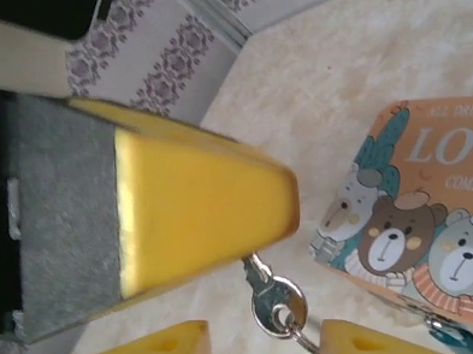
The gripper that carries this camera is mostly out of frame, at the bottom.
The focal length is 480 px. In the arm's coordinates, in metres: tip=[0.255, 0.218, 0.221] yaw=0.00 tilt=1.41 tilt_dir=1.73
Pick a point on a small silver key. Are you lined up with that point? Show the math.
Small silver key: pixel (275, 302)
Going straight down, the gripper lands: below the image
Gap right in the image ≈ -0.005 m
Gap up in the image ≈ 0.016 m
Image right, in the arm's axes = (cos(yaw), sin(yaw)) = (cos(0.00), sin(0.00)) = (1.000, 0.000)
Image up, in the arm's axes = (-sin(yaw), cos(yaw)) = (0.000, 1.000)
Move = gap right × image right + gap up × image up = -0.005 × (1.000, 0.000) + 0.016 × (0.000, 1.000) = (-0.005, 0.016) m
Goal = tip + move = (0.255, 0.218) + (-0.005, 0.016) = (0.250, 0.234) m
Length of the move = √((-0.005)² + 0.016²) = 0.017 m
Lined up (within 0.02 m)? 0.017 < 0.02, so yes
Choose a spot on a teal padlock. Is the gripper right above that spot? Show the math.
Teal padlock: pixel (457, 338)
Going straight down, the gripper lands: below the image
Gap right in the image ≈ -0.028 m
Gap up in the image ≈ 0.089 m
Image right, in the arm's axes = (cos(yaw), sin(yaw)) = (cos(0.00), sin(0.00)) = (1.000, 0.000)
Image up, in the arm's axes = (-sin(yaw), cos(yaw)) = (0.000, 1.000)
Move = gap right × image right + gap up × image up = -0.028 × (1.000, 0.000) + 0.089 × (0.000, 1.000) = (-0.028, 0.089) m
Goal = tip + move = (0.255, 0.218) + (-0.028, 0.089) = (0.227, 0.307) m
Length of the move = √((-0.028)² + 0.089²) = 0.093 m
Lined up (within 0.02 m)? 0.093 ≥ 0.02, so no
